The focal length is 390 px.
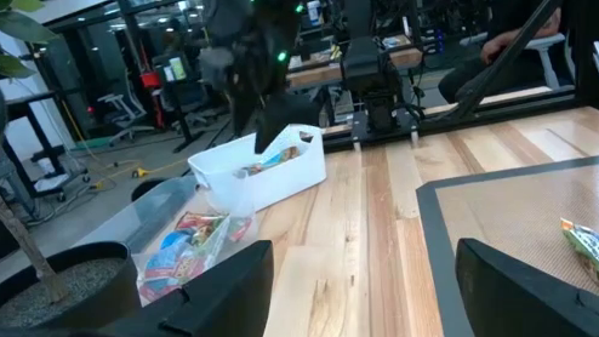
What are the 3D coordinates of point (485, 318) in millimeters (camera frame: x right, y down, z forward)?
(43, 34, 84)

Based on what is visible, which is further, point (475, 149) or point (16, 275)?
point (475, 149)

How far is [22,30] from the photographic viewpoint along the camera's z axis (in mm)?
332

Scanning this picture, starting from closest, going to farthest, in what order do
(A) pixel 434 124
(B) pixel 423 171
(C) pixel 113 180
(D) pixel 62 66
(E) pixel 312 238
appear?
1. (E) pixel 312 238
2. (B) pixel 423 171
3. (A) pixel 434 124
4. (C) pixel 113 180
5. (D) pixel 62 66

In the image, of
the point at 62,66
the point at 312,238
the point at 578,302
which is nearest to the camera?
the point at 578,302

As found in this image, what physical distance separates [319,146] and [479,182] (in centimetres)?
24.2

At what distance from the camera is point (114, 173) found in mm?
4235

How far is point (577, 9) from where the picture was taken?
59.7 cm

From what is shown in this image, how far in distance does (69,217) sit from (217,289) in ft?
12.760

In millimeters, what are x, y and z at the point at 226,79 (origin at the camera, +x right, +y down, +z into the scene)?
(-80, -98, 448)

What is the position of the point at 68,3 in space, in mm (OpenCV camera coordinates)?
(-2505, -1800, 4582)

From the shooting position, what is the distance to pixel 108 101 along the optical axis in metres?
4.723

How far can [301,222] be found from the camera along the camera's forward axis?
20.43 inches

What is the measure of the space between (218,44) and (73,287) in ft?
0.899

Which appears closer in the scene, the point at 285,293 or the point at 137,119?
the point at 285,293

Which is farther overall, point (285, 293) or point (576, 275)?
point (285, 293)

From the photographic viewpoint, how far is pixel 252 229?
1.723 ft

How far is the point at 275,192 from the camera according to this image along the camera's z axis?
23.29 inches

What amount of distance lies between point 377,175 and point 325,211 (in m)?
0.119

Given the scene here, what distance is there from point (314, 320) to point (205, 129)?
4615 millimetres

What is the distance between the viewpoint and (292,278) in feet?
1.341

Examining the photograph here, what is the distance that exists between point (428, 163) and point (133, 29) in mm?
4517

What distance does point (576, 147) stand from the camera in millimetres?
516
